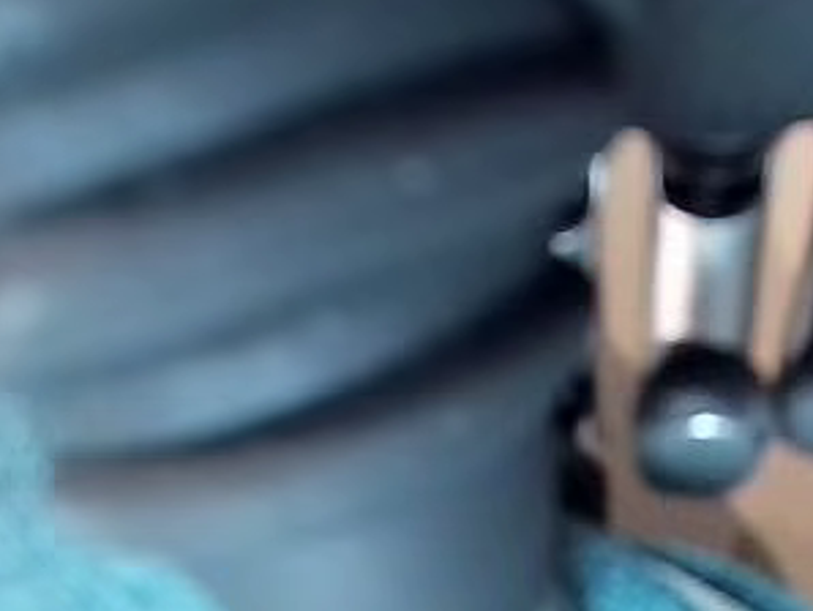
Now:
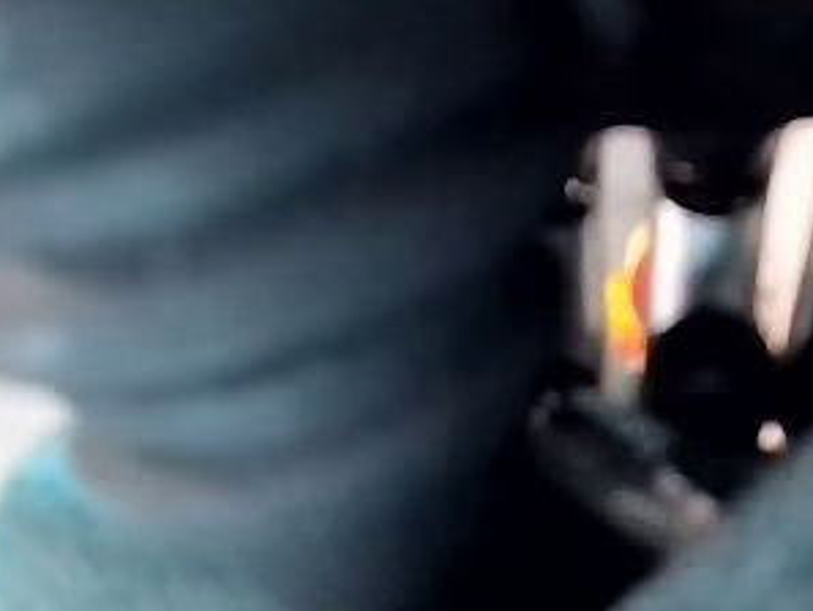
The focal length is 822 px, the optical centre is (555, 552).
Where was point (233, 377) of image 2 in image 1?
moved
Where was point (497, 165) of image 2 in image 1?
on the gripper
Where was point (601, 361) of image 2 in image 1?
on the gripper
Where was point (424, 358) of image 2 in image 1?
on the gripper
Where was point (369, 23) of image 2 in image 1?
moved
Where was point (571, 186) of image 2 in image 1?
on the gripper
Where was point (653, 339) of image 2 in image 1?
on the gripper
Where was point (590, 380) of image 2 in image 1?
on the gripper
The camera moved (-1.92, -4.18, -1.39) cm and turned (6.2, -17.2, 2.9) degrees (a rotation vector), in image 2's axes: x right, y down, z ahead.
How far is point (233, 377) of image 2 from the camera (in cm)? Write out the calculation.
Same point in image 1: it moved, so can't triangulate
Depth: about 6.2 cm
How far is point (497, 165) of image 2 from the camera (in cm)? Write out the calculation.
Same point in image 1: it moves with the camera, so can't triangulate
Depth: about 6.2 cm
